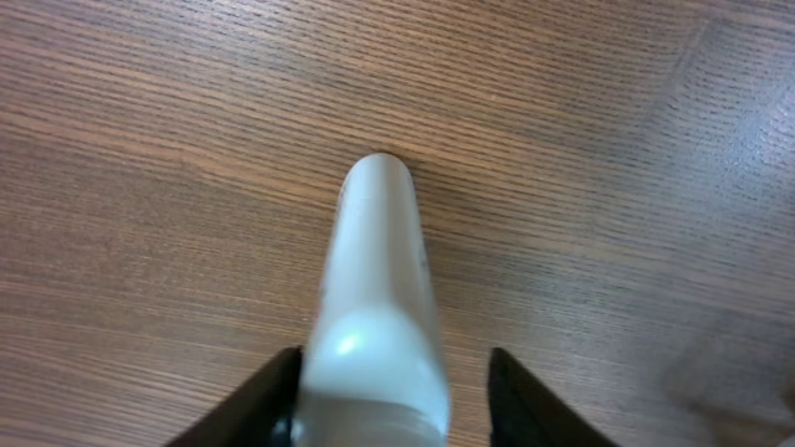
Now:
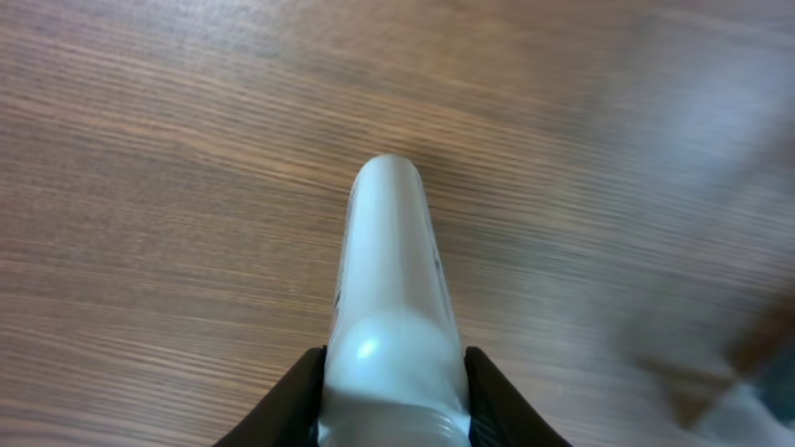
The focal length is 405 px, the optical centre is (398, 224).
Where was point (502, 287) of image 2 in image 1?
[536, 321]
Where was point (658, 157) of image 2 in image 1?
[723, 182]
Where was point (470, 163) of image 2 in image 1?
[505, 187]
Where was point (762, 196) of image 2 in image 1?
out of view
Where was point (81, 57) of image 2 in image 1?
[79, 70]
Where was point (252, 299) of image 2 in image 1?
[263, 327]
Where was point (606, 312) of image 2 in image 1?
[652, 349]
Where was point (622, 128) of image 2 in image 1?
[683, 150]
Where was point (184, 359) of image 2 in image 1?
[191, 385]
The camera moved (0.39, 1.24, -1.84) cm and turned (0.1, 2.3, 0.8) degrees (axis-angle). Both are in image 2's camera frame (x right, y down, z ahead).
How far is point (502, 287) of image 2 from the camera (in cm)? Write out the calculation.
Match in image 1: (536, 321)
Lens distortion: small
With the camera's turn undone = (536, 321) rotated by (-0.1, -2.3, -0.8) degrees = (519, 319)
Disparity in y = 319 - 287 = 32 px
Pixels from centre = 319 - 224 = 95 px
Depth = (focal length · move down - pixels from centre · move ahead) / disparity = (405 · 1.24 - 95 · (-1.84)) / 32 = (502.2 - (-174.8)) / 32 = 677 / 32 = 21.2 cm
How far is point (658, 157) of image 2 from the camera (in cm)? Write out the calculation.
Match in image 1: (723, 182)
Lens distortion: small
With the camera's turn undone = (723, 182) rotated by (-0.1, -2.3, -0.8) degrees = (696, 180)
Disparity in x = 696 - 658 = 38 px
Pixels from centre = 696 - 398 = 298 px
Depth = (focal length · move right - pixels from centre · move ahead) / disparity = (405 · 0.39 - 298 · (-1.84)) / 38 = (157.95 - (-548.32)) / 38 = 706.27 / 38 = 18.6 cm
